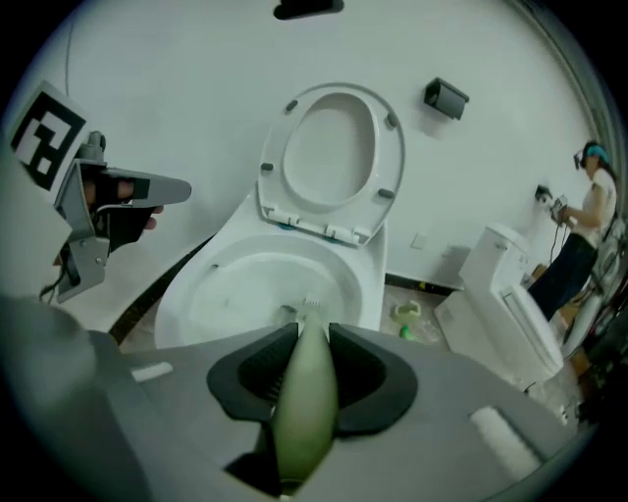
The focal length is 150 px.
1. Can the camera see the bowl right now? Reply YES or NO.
YES
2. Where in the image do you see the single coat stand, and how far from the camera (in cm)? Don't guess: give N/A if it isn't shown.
N/A
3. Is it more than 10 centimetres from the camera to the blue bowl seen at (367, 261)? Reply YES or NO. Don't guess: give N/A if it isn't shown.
N/A
